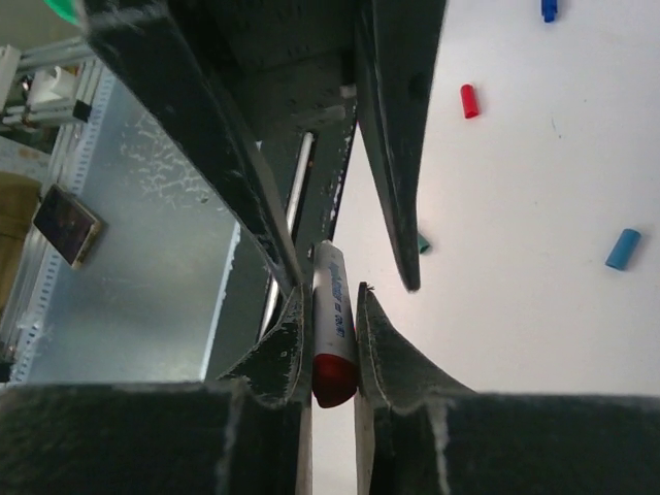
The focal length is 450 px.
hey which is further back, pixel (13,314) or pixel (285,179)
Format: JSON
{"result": "pixel (13,314)"}
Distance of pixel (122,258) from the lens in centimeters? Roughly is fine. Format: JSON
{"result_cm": 61}
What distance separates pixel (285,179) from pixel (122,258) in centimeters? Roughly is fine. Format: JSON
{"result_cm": 27}
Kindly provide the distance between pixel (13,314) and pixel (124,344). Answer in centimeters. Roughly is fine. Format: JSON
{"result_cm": 28}
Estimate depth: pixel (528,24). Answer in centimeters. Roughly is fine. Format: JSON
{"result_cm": 40}
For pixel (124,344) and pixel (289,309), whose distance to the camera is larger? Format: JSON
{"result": "pixel (124,344)"}
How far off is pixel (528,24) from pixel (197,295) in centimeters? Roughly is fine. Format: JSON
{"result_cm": 44}
